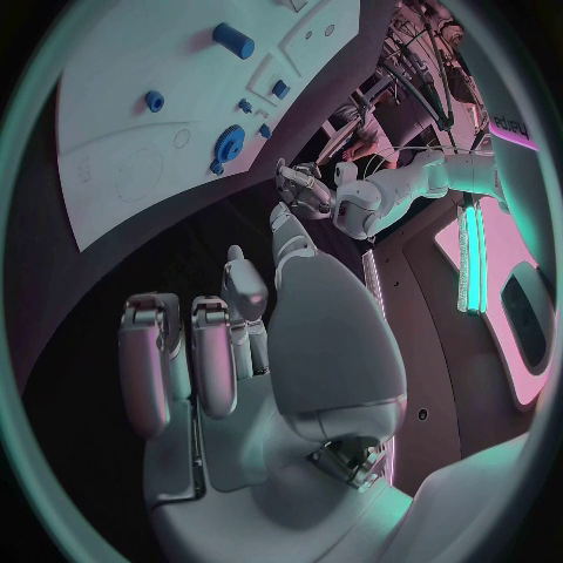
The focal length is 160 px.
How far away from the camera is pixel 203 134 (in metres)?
0.168

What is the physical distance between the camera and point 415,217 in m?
1.979

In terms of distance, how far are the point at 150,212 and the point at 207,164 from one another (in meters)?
0.114

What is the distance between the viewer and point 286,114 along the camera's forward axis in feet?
0.961

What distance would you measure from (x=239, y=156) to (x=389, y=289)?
80.85 inches

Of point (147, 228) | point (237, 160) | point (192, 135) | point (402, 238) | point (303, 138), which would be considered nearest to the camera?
point (192, 135)

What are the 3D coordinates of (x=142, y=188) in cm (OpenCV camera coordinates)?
(-17.0, -9.5, 14.3)

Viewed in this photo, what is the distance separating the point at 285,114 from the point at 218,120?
0.205 meters

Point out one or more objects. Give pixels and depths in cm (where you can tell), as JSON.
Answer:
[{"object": "gear", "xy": [231, 143], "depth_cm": 21.4}, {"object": "board", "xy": [130, 117]}]

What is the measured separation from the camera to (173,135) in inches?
5.07

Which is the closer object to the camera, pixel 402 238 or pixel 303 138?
pixel 303 138

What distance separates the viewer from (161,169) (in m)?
0.151

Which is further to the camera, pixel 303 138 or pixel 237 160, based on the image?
pixel 303 138

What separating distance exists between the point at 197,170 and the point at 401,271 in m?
2.277

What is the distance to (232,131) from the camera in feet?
0.657

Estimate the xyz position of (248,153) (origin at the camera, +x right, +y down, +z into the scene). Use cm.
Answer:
(-6.7, -23.6, 31.3)

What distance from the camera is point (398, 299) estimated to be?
150.6 centimetres

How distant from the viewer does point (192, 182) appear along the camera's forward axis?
234mm
